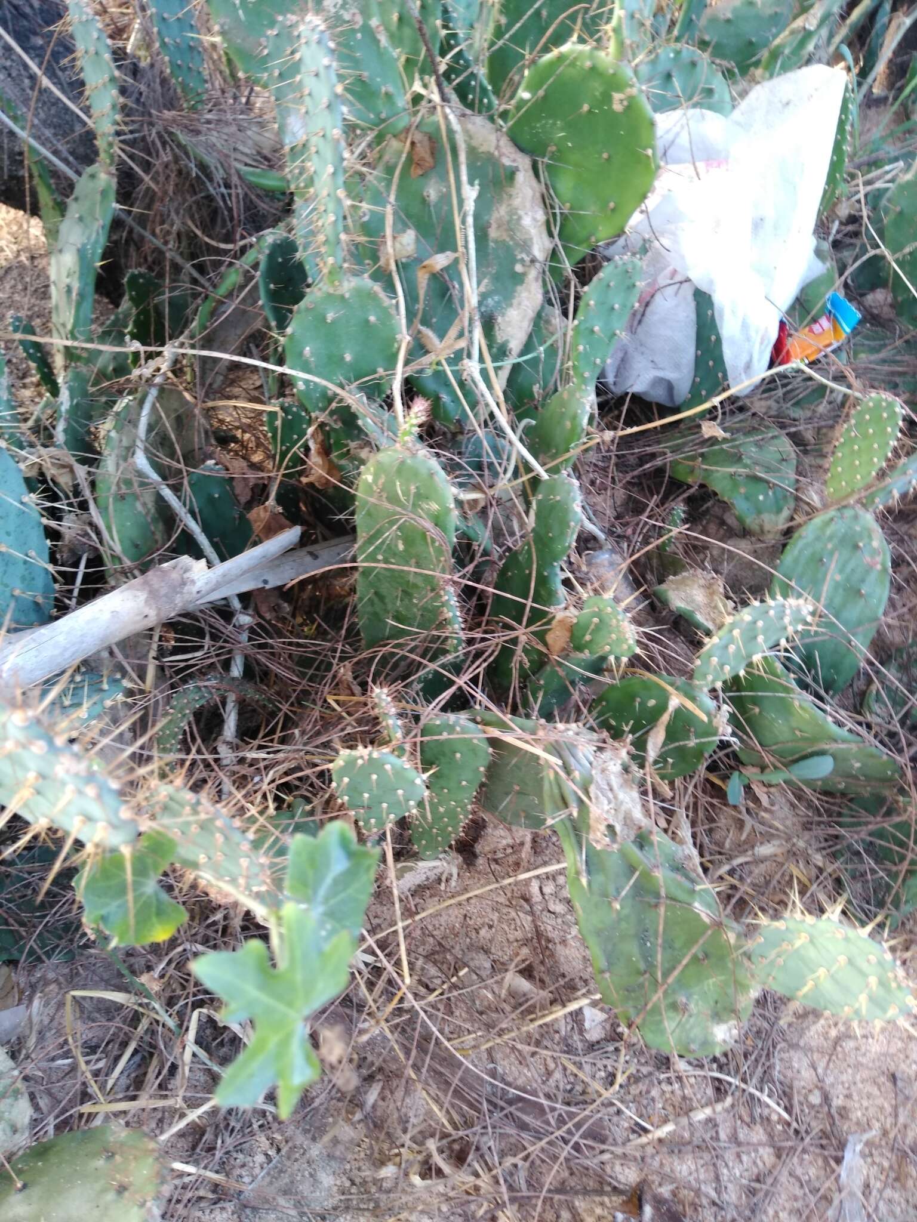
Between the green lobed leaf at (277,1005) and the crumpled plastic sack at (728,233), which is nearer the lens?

green lobed leaf

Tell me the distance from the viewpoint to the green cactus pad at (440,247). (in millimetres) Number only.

781

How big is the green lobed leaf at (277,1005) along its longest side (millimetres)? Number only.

77

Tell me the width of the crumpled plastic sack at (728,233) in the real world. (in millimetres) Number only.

168

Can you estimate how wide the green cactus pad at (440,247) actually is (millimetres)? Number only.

148

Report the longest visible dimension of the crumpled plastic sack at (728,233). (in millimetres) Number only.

330

